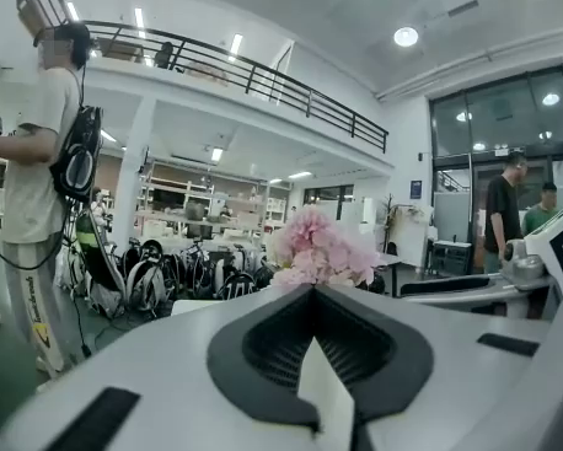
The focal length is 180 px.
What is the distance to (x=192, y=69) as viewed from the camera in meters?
2.34

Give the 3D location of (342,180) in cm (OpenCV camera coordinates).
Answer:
(200.4, -148.9, 579.6)

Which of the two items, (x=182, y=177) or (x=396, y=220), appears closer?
(x=396, y=220)

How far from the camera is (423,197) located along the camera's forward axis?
344.2cm

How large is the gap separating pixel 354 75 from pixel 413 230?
4.23 m

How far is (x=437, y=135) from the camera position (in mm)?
3224

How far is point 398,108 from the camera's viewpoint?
12.560 feet

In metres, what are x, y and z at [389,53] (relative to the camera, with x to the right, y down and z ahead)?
(2.624, -4.341, 2.993)

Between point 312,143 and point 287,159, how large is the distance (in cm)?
144.5

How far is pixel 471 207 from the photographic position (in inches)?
103.23

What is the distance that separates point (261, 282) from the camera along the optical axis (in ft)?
6.92

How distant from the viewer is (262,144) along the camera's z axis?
3.77 metres

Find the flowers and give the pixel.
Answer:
(318,248)

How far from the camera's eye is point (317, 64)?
331.4cm

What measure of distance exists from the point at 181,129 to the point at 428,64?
608.9cm

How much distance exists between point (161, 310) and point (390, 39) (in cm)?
631.6

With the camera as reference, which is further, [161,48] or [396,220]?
[396,220]

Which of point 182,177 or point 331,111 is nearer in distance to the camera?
point 331,111
